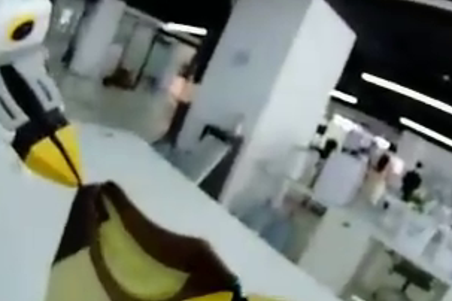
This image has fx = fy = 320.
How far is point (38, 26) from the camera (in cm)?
20.2
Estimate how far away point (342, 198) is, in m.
2.55
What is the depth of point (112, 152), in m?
1.52
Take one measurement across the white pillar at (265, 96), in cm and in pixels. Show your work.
Real size ~ 144.1 cm
Opposite edges: (205, 70), (318, 120)
Size in the image = sqrt((318 - 205)**2 + (120 - 70)**2) = 124 px
